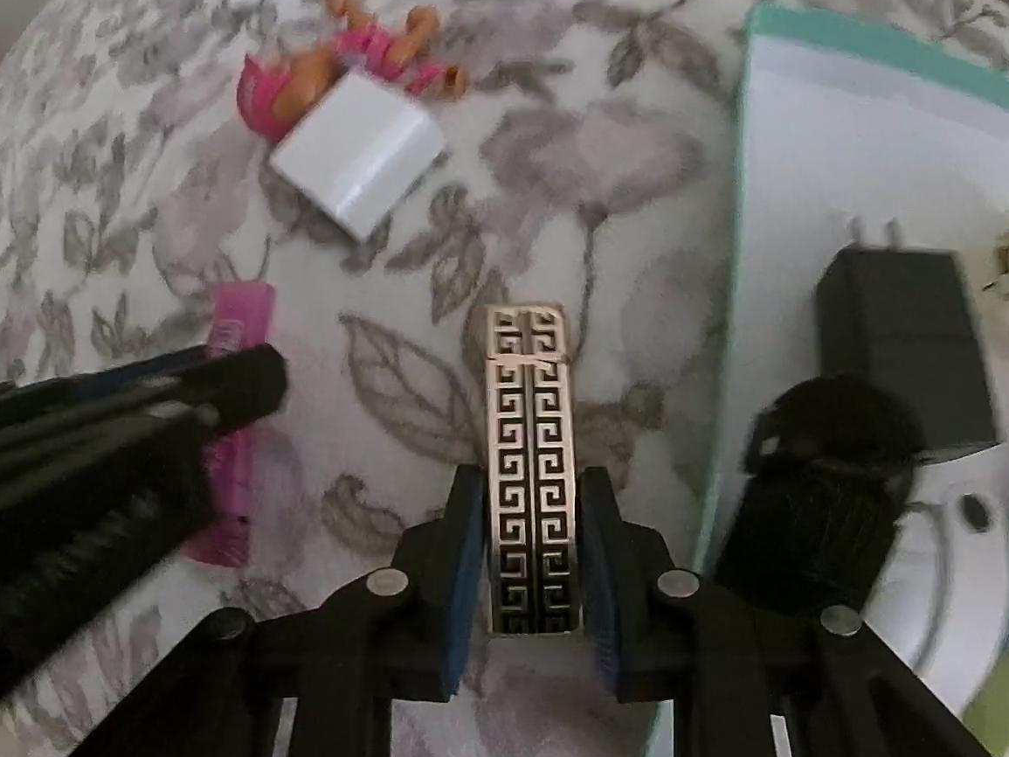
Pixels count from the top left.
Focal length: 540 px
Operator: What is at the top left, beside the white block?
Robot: It is a small doll with pink clothing.
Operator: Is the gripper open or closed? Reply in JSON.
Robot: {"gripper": "open"}
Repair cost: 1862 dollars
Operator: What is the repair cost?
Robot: 1862 dollars
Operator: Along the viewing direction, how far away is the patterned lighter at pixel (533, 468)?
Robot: 0.114 metres.
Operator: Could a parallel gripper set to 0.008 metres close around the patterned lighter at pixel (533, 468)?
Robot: No.
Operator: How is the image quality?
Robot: The image is dim and somewhat soft, with blur toward the edges.
